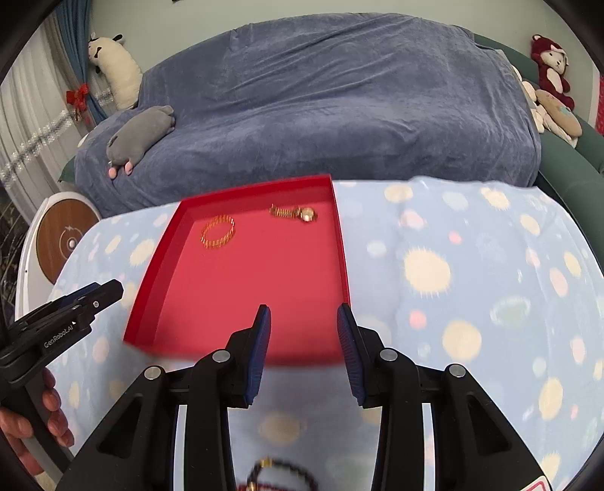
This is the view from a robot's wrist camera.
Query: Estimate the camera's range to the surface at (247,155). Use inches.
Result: 28.7 in
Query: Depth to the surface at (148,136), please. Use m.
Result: 0.845 m
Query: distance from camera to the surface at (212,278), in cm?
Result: 28.5 cm
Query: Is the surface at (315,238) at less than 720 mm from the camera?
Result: Yes
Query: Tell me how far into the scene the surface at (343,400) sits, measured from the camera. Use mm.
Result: 175 mm
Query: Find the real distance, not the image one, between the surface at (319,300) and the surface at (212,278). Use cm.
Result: 14.1 cm
